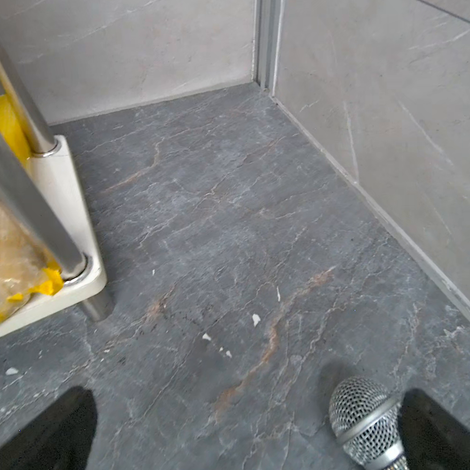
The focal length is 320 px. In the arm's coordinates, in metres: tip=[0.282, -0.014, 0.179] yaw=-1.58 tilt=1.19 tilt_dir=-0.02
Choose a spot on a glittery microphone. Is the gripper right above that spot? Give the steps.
Glittery microphone: pixel (366, 422)
Where the gripper would land: (238, 468)
Offset right in the image: about 0.082 m
Offset up in the image: about 0.018 m
Image right, in the arm's axes = (cos(yaw), sin(yaw)) = (cos(-1.58), sin(-1.58)) = (-0.009, -1.000)
Image up, in the arm's axes = (-sin(yaw), cos(yaw)) = (1.000, -0.009)
Move = offset right * image right + offset up * image up = 0.082 * (-0.009, -1.000) + 0.018 * (1.000, -0.009) = (0.017, -0.082) m
Goal = tip + move = (0.282, -0.014) + (0.017, -0.082) = (0.299, -0.096) m
Length of the move = sqrt(0.017^2 + (-0.082)^2) = 0.084 m
Lined up (within 0.02 m)? 0.084 >= 0.02, so no
